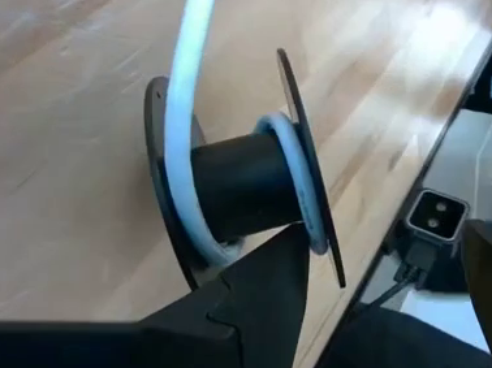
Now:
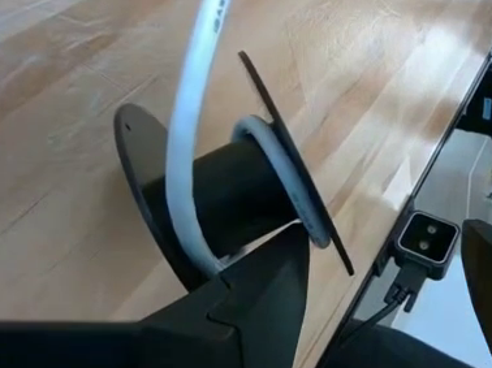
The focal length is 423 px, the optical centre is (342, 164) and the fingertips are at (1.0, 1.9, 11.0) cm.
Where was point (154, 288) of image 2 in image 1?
[159, 264]
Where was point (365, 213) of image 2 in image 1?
[372, 192]
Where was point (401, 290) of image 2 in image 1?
[411, 268]
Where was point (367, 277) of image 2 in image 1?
[376, 257]
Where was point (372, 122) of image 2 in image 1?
[378, 99]
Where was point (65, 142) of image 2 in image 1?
[62, 108]
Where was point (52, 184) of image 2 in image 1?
[51, 151]
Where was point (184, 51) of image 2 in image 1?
[180, 16]
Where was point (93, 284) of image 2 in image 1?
[96, 258]
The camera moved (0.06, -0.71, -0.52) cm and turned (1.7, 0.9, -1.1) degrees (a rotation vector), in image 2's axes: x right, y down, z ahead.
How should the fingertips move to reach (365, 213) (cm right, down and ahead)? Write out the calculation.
Match in image 1: (372, 192)
Lens distortion: small
Without the rotation = (372, 192) rotated by (-1.7, -0.9, 1.1) degrees = (365, 205)
Shift in y = 205 - 213 = -8 px, too small to triangulate
Depth by eye: about 31.8 cm
Right of the camera = (x - centre x) * depth / focal length = (365 - 342) * 31.8 / 423 = 1.7 cm
Down from the camera = (y - centre y) * depth / focal length = (213 - 164) * 31.8 / 423 = 3.7 cm
From the fingertips = (right, down, depth) - fingertips = (1.7, 3.7, 31.8) - (1.0, 1.9, 11.0) = (0.7, 1.8, 20.8) cm
Between the fingers? no
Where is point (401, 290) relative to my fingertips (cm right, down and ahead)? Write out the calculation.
Match in image 1: (411, 268)
Lens distortion: small
Without the rotation = (411, 268) rotated by (-1.7, -0.9, 1.1) degrees = (403, 282)
Shift in y = 282 - 290 = -8 px, too small to triangulate
Depth by eye: about 35.2 cm
Right of the camera = (x - centre x) * depth / focal length = (401 - 342) * 35.2 / 423 = 4.9 cm
Down from the camera = (y - centre y) * depth / focal length = (290 - 164) * 35.2 / 423 = 10.5 cm
From the fingertips = (right, down, depth) - fingertips = (4.9, 10.5, 35.2) - (1.0, 1.9, 11.0) = (3.9, 8.6, 24.2) cm
Between the fingers? no
